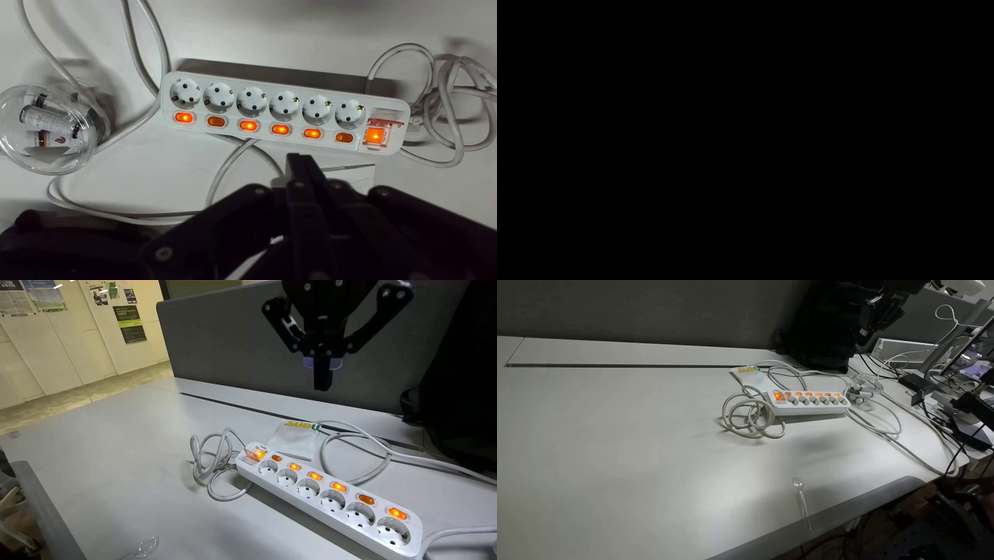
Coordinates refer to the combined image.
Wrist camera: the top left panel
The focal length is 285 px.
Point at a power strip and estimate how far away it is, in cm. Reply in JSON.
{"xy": [264, 124], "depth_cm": 36.9}
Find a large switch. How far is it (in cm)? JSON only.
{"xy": [376, 134], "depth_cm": 37.1}
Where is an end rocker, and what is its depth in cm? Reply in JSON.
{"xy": [183, 117], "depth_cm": 37.0}
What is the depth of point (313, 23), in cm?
36.3
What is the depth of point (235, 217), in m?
0.104
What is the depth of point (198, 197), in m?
0.477
